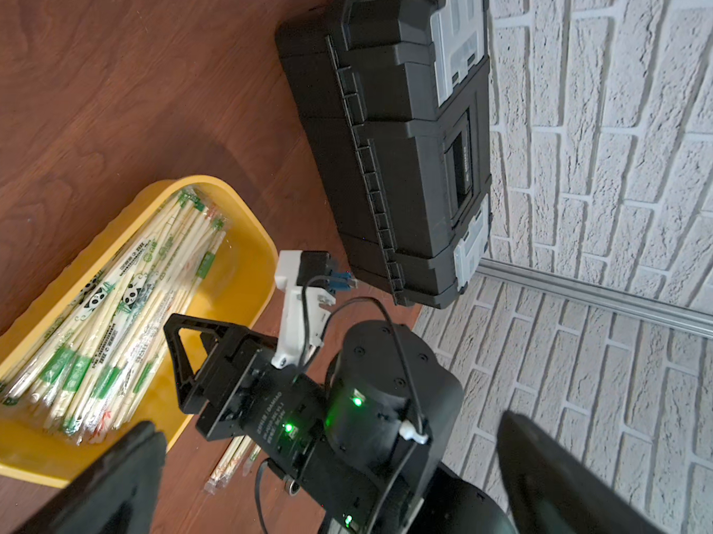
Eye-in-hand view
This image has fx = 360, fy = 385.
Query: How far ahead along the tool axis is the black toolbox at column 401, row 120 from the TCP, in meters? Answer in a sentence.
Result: Along the tool axis, the black toolbox at column 401, row 120 sits beyond the tool tip by 0.312 m.
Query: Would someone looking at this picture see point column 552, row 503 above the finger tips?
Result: Nope.
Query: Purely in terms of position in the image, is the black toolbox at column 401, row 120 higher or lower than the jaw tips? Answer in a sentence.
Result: In the image, the black toolbox at column 401, row 120 appears higher than the jaw tips.
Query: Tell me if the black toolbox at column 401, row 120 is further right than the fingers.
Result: Yep.
